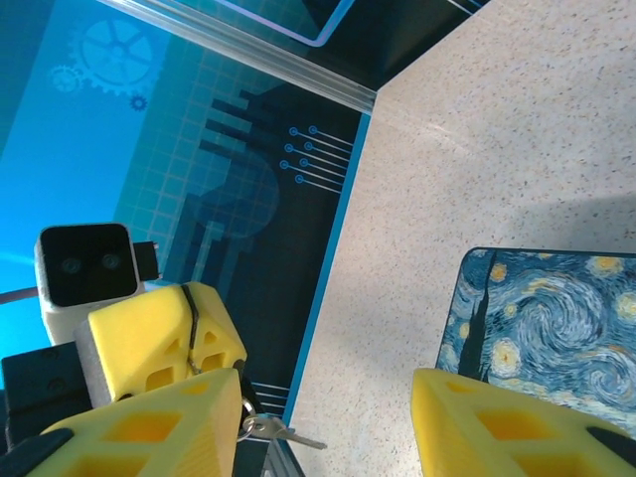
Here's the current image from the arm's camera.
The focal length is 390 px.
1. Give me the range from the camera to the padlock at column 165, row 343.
12.7 centimeters
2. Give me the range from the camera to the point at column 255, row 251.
78.8 centimeters
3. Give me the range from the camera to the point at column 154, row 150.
72.4 centimeters
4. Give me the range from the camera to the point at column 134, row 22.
71.2 centimeters
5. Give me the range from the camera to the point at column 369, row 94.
83.7 centimeters
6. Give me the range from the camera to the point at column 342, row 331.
62.8 centimeters
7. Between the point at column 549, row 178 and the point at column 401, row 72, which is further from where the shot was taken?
the point at column 401, row 72
